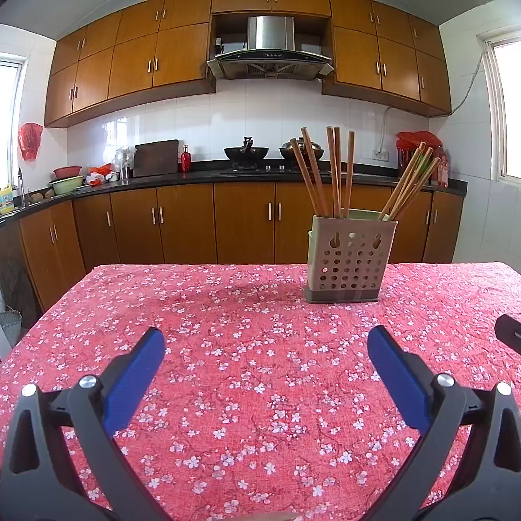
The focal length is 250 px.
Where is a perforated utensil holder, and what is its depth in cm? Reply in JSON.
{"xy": [349, 250], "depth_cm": 35.1}
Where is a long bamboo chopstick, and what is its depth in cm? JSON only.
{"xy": [403, 181], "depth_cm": 31.6}
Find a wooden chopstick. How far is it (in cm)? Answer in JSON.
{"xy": [303, 169], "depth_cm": 28.4}
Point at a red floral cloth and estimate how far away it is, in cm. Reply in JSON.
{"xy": [267, 407], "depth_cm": 20.9}
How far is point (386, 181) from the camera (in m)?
1.461
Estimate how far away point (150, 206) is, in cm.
144.0
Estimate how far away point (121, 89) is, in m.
1.268
